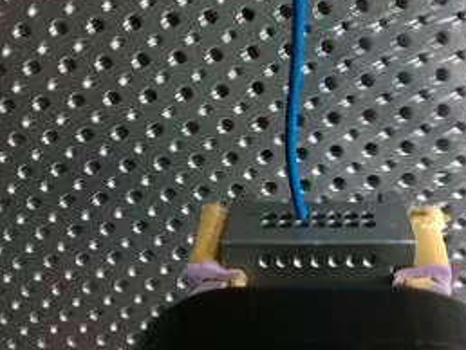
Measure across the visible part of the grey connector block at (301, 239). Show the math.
Real size ~ 3.5 cm
Edge pixels: (222, 241), (414, 238)
Size in the image = sqrt((414 - 222)**2 + (241 - 238)**2) = 192 px
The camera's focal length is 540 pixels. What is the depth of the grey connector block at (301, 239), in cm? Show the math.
Distance from the camera = focal length * real size / size in the image = 540 * 3.5 / 192 = 9.8 cm
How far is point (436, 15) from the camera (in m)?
0.27
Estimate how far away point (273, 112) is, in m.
0.29
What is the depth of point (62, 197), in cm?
31.7
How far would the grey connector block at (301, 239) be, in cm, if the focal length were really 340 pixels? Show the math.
Distance from the camera = focal length * real size / size in the image = 340 * 3.5 / 192 = 6.2 cm
